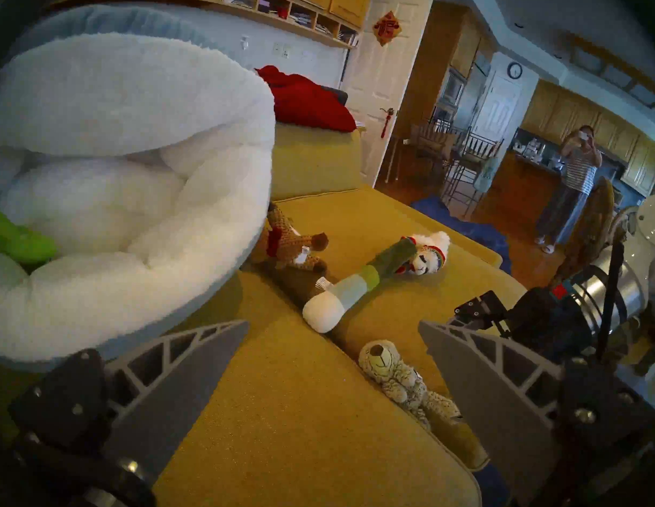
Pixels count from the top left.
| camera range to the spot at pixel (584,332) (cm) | 19.9 |
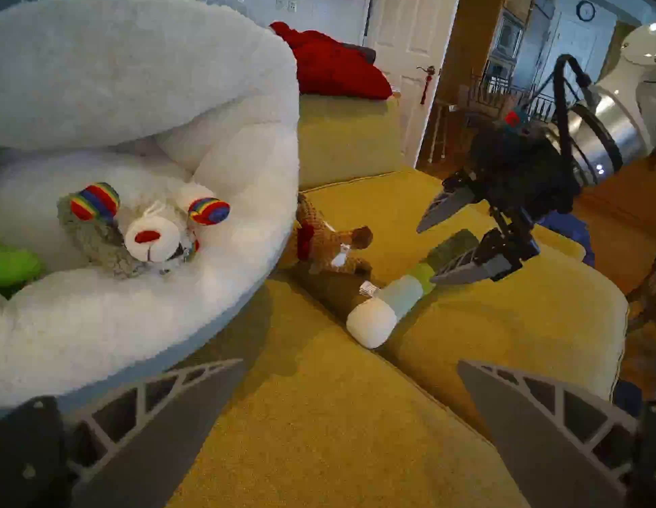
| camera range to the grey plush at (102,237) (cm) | 27.8 |
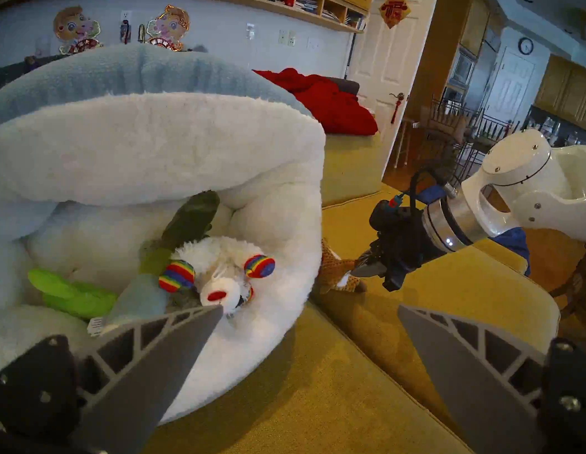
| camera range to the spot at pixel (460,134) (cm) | 284.8 |
